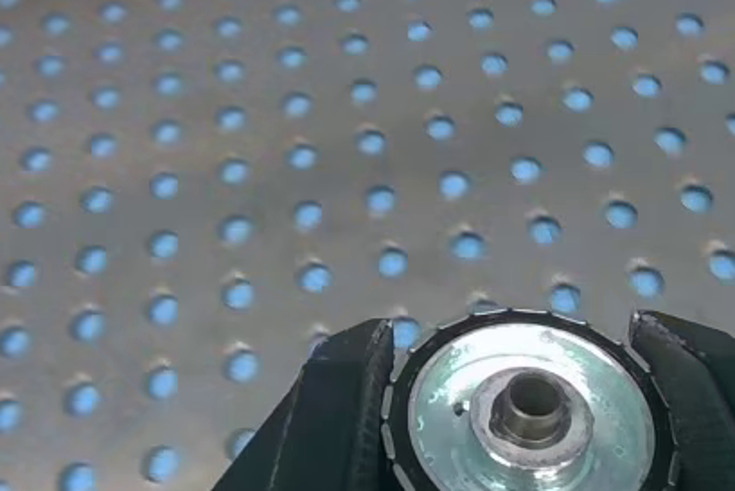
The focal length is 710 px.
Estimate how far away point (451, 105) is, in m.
0.181
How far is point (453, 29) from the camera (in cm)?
19.5
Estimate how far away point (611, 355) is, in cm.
8.9
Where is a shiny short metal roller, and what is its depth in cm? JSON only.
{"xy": [531, 450], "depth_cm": 7.9}
